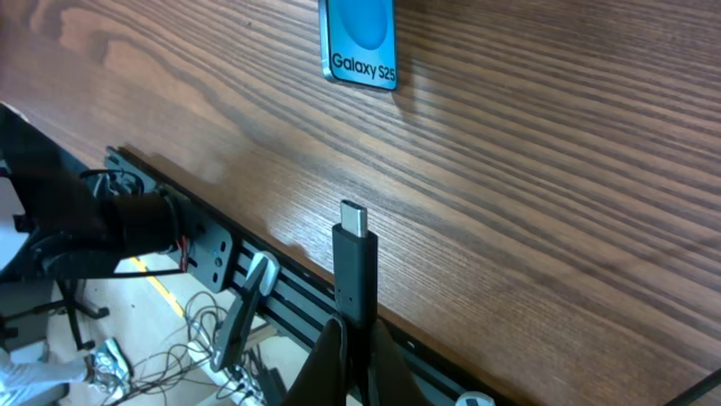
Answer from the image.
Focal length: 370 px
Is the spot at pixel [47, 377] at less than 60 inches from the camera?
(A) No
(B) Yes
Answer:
(A)
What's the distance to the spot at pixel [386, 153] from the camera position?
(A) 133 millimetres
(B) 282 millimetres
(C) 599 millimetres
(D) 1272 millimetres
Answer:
(B)
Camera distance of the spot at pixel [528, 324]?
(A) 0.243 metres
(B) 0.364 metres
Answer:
(A)
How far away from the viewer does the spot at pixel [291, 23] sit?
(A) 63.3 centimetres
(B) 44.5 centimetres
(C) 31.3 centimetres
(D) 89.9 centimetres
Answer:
(C)
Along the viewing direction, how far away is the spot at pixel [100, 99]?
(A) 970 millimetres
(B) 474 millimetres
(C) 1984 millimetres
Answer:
(B)
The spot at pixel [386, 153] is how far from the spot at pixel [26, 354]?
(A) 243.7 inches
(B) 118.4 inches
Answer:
(B)
